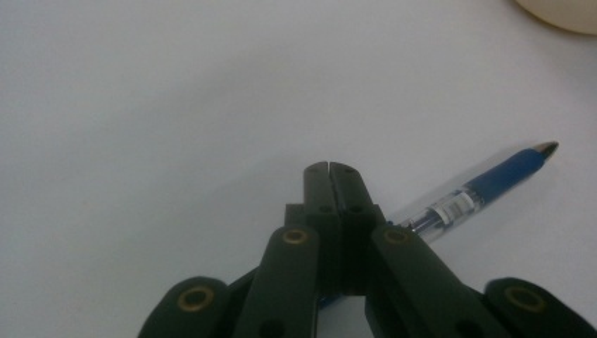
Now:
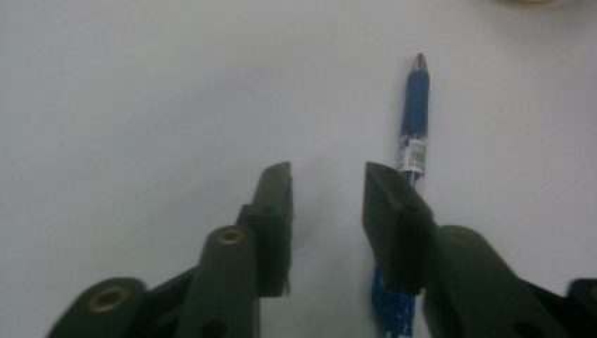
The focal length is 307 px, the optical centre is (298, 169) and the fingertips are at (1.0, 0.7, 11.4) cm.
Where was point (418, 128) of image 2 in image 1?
[481, 190]
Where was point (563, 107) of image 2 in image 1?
out of view
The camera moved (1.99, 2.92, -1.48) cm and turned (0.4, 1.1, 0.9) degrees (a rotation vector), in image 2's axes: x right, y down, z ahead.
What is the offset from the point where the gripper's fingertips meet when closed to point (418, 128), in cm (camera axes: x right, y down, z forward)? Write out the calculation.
Same point in image 1: (481, 190)
Lens distortion: small
Corrected for the turn = (481, 190) rotated by (-0.4, -1.1, -0.9) degrees = (474, 189)
Shift in y = 189 - 128 = 61 px
Pixels from centre = 189 - 169 = 20 px
Depth = (focal length * move down - pixels from centre * move ahead) / shift = (307 * 2.92 - 20 * (-1.48)) / 61 = (896.44 - (-29.6)) / 61 = 926.04 / 61 = 15.2 cm
Right of the camera = (x - centre x) * depth / focal length = (418 - 298) * 15.2 / 307 = 5.9 cm
Down from the camera = (y - centre y) * depth / focal length = (128 - 169) * 15.2 / 307 = -2.0 cm
Offset = (right, down, depth) - fingertips = (5.9, -2.0, 15.2) - (1.0, 0.7, 11.4) = (4.9, -2.7, 3.8) cm
Is that point where the fingertips would close? no
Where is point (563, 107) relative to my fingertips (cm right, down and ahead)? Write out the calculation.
Same point in image 1: out of view, so can't triangulate
Depth by eye: about 16.6 cm
Right of the camera: about 14.5 cm
Down from the camera: about -3.4 cm
Offset = (right, down, depth) - fingertips = (14.5, -3.4, 16.6) - (1.0, 0.7, 11.4) = (13.5, -4.1, 5.2) cm
Is that point where the fingertips would close? no
